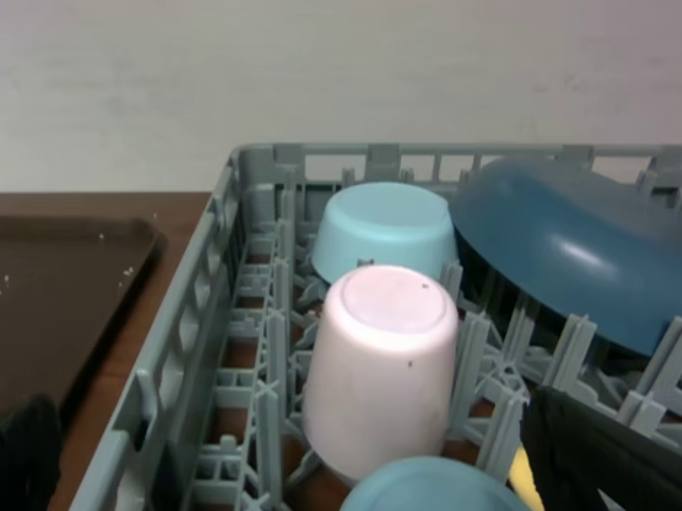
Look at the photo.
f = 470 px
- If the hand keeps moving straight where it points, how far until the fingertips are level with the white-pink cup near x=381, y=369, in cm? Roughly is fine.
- Roughly 8 cm ahead of the tips.
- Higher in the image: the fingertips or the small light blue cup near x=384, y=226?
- In the image, the small light blue cup near x=384, y=226 appears higher than the fingertips.
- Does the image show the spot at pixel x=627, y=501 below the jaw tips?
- Yes.
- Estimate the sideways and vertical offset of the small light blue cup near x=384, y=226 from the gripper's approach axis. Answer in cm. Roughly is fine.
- Go 7 cm right and 4 cm down.
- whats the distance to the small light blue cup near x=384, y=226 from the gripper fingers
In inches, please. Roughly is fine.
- 10 in in a straight line.
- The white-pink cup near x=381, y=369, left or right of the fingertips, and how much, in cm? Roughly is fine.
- I'd say 4 cm right.
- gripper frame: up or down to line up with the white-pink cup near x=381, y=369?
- Go down.
